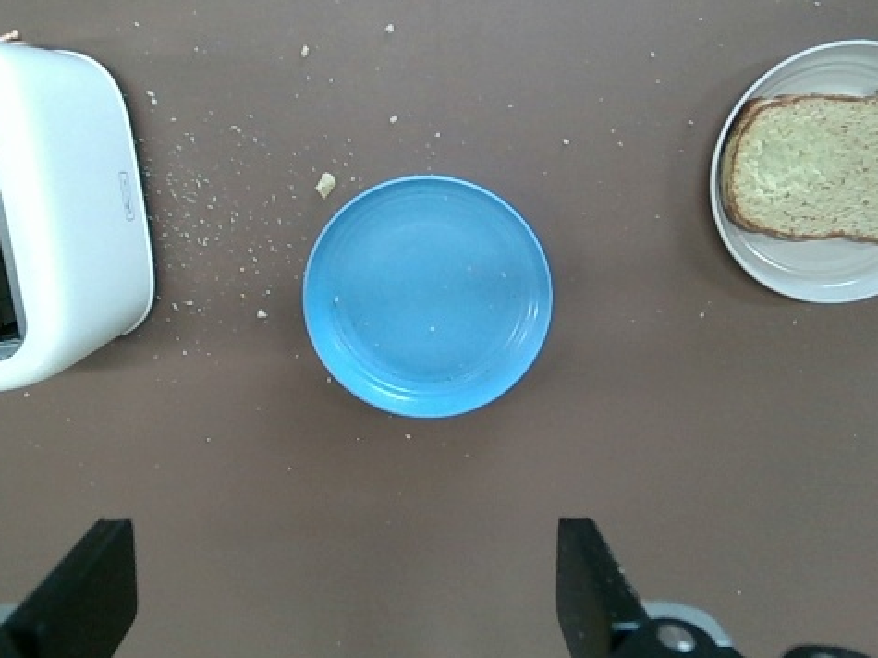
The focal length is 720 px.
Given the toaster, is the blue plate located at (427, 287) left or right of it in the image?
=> Right.
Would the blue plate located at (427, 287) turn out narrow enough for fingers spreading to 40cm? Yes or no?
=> Yes.
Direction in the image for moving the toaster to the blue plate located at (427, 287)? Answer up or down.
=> Down.
